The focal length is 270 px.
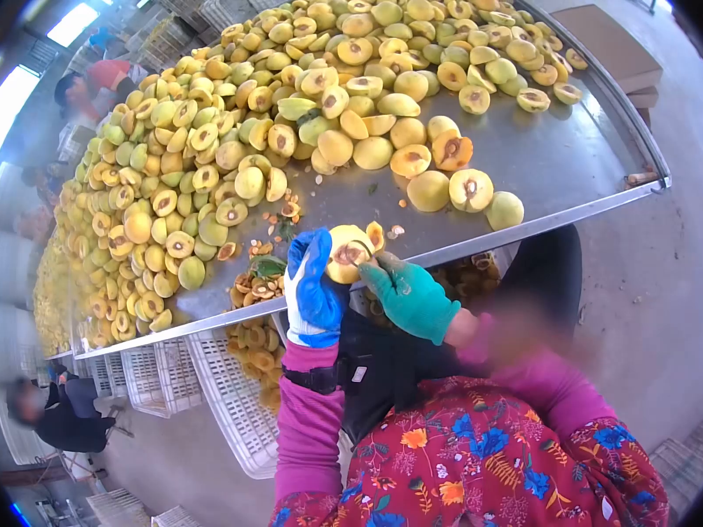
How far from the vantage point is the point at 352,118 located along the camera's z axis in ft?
1.355

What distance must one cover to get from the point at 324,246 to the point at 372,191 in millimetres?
230

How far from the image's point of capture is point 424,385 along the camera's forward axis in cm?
38.4

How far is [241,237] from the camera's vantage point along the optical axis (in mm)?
552

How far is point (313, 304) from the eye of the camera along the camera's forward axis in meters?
0.279

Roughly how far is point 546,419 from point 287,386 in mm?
327

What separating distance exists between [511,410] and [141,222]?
0.762 m

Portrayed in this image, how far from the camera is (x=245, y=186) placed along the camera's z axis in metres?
0.475

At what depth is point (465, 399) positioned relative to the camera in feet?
0.886

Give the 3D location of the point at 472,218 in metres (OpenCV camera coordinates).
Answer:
(0.201, -0.076, 0.416)

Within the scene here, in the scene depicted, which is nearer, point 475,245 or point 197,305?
point 475,245

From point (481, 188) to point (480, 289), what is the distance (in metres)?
0.256

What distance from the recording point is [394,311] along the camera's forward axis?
278 millimetres

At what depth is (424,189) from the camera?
407mm

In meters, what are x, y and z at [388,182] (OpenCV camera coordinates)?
(0.065, -0.144, 0.462)

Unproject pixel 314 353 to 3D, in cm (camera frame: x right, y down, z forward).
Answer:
(-4.2, 10.1, 29.1)

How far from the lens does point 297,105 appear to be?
0.426m

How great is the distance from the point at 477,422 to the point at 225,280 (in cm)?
53.5

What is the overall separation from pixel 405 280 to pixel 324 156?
28.7cm

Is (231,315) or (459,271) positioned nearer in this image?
(231,315)

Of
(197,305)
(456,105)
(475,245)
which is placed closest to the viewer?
(475,245)

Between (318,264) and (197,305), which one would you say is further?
(197,305)

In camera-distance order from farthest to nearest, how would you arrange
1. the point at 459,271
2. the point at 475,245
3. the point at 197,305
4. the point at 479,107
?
the point at 459,271, the point at 197,305, the point at 479,107, the point at 475,245
